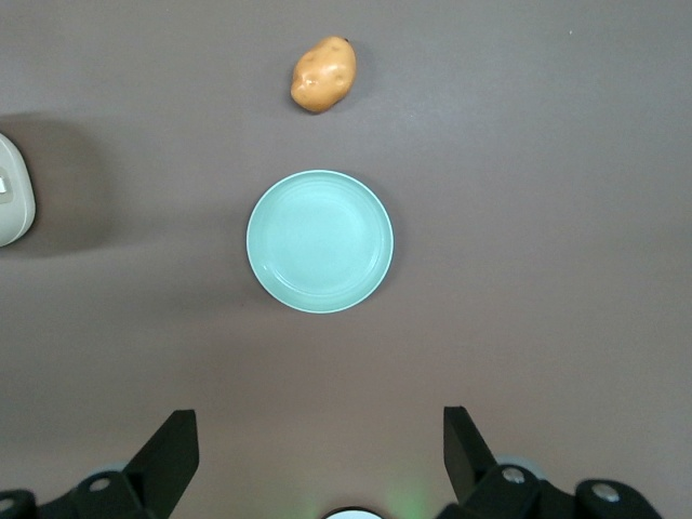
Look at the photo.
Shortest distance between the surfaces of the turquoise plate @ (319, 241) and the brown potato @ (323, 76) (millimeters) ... 73 millimeters
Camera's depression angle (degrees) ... 76°
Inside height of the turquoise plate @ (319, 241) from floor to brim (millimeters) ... 12 millimeters
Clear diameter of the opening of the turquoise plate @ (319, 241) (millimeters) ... 179 millimeters
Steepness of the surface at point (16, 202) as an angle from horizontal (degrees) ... 88°
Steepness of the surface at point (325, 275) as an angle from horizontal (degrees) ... 2°
